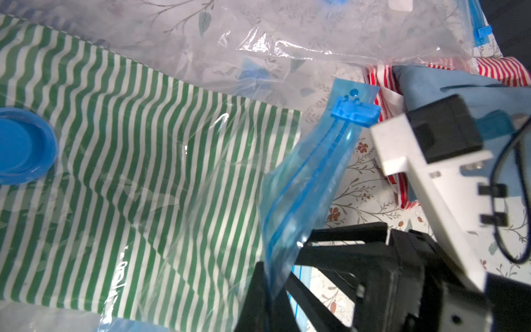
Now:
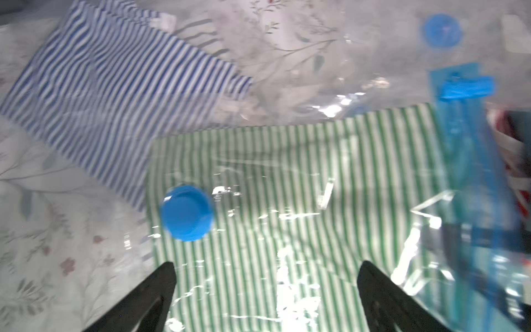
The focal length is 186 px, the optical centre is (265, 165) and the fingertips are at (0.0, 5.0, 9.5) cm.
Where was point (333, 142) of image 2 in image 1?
[207, 112]
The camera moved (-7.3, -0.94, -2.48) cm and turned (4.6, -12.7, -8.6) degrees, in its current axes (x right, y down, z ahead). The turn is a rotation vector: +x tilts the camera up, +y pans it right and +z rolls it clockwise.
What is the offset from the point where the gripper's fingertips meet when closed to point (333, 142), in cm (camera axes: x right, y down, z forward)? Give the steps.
Same point in image 1: (207, 112)
Lens distortion: small
Corrected for the turn = (207, 112) rotated by (-4.6, 12.7, 8.6) degrees = (257, 125)
Shift in x = 257 − 333 = -76 px
Pixels from centre = 257 − 265 = -8 px
Depth = (focal length × move right − pixels from centre × move ahead) / shift = (186 × (-7.3) − (-8) × (-2.48)) / (-76) = (-1357.8 − 19.84) / (-76) = -1377.64 / (-76) = 18.1 cm
Right of the camera ≈ 6.7 cm
Down from the camera ≈ -2.1 cm
From the fingertips = (right, down, depth) − fingertips = (6.7, -2.1, 18.1) − (0.0, 5.0, 9.5) = (6.7, -7.1, 8.6) cm
If I closed now, would that point be between the fingertips? no
